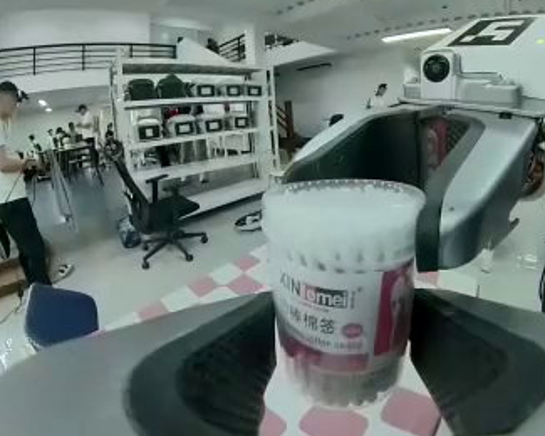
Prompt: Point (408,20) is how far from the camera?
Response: 3.21 m.

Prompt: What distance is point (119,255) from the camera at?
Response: 2.60 m.

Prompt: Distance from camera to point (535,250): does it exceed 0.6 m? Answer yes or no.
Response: Yes.

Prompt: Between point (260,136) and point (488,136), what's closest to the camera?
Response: Point (488,136).

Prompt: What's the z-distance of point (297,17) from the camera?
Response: 3.24 m.

